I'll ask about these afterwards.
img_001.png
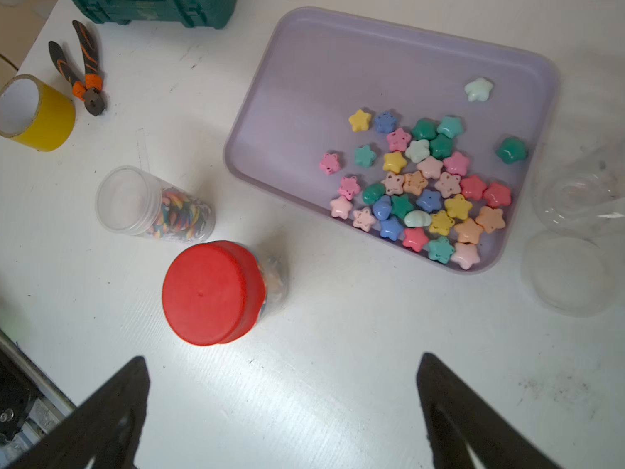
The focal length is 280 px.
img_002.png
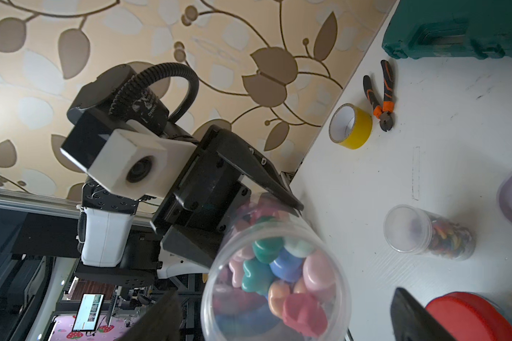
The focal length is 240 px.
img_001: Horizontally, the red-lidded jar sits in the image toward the left.
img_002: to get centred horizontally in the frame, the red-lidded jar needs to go left.
